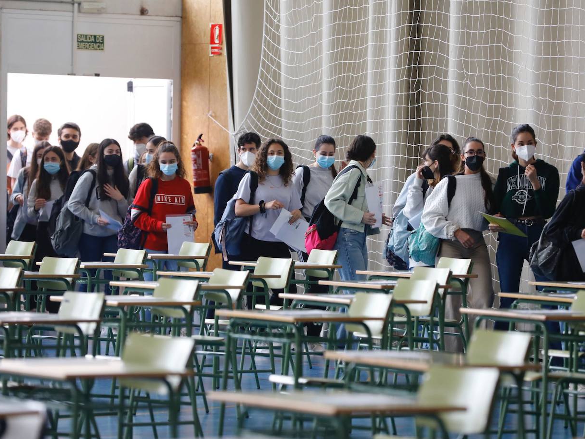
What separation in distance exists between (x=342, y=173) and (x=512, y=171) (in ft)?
5.81

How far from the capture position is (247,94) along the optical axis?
76.1 feet

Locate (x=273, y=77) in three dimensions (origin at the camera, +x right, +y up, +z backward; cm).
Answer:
(-22, 164, -2287)

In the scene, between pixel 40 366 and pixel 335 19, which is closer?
pixel 40 366

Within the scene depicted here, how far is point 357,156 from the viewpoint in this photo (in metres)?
16.4

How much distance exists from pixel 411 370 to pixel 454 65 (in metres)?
10.8

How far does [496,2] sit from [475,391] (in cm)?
1223

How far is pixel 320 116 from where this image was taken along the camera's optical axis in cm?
2134

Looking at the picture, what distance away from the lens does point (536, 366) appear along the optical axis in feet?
22.9

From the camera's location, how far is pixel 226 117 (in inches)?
958

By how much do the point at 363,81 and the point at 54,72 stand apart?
526cm

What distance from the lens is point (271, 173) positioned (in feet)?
56.4

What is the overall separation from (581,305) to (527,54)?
23.8 ft

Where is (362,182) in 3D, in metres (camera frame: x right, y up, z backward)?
(0.59, 0.31, -16.45)

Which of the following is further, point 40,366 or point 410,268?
point 410,268

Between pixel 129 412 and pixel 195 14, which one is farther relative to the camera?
pixel 195 14

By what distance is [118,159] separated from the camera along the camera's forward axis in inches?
773

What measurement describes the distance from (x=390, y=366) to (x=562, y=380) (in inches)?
105

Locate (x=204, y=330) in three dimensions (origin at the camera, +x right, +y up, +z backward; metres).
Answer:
(-0.61, -0.76, -13.56)

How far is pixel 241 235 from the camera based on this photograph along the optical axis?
17384 mm

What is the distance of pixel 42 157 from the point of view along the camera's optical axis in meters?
20.6

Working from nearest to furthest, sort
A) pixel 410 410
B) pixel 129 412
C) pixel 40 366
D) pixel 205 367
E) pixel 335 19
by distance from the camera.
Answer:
pixel 410 410 → pixel 40 366 → pixel 129 412 → pixel 205 367 → pixel 335 19

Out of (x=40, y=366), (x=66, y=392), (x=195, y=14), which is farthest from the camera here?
(x=195, y=14)
